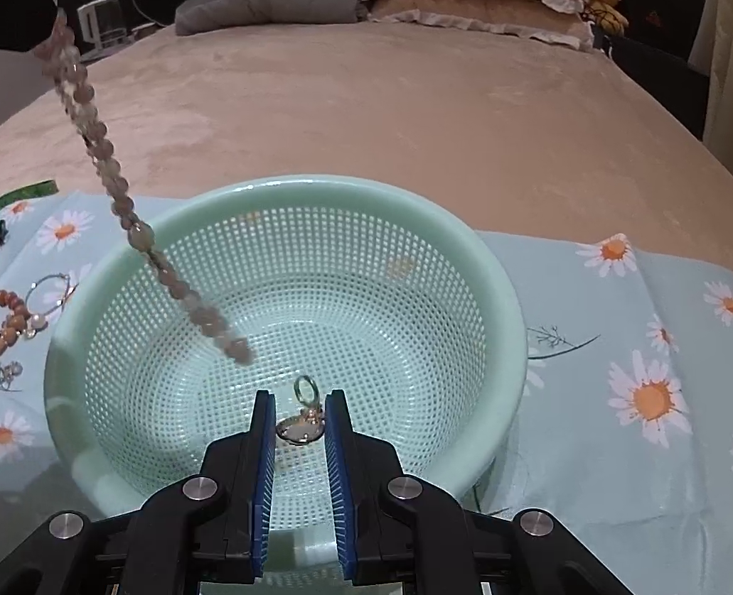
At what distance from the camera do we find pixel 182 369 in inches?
9.24

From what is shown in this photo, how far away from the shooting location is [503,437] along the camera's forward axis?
0.137 metres

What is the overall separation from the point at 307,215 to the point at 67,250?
228 millimetres

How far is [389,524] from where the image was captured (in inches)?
2.91

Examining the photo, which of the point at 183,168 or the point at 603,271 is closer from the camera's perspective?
the point at 603,271

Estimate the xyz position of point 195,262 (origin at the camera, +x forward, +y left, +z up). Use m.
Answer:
(0.240, 0.099, 0.021)

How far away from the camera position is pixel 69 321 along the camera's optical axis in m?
0.170

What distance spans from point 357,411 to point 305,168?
260mm

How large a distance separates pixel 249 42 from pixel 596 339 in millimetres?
1003

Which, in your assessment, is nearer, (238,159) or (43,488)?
(43,488)

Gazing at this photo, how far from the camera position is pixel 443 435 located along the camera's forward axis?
19.4 cm

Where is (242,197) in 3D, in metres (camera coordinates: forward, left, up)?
(0.239, 0.070, 0.058)

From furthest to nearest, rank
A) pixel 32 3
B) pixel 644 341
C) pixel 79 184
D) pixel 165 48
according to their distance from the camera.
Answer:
1. pixel 165 48
2. pixel 79 184
3. pixel 644 341
4. pixel 32 3

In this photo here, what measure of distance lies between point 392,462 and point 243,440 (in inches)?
1.34

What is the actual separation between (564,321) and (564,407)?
0.216ft

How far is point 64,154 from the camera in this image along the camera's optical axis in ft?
1.535

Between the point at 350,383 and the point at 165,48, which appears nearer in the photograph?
the point at 350,383

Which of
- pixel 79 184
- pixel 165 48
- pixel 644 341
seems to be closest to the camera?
pixel 644 341

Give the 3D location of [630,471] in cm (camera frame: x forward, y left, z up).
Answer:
(19.2, -14.7, -9.1)

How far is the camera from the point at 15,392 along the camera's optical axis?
21.4 cm

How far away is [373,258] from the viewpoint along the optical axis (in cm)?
25.3

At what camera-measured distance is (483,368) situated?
17.3cm
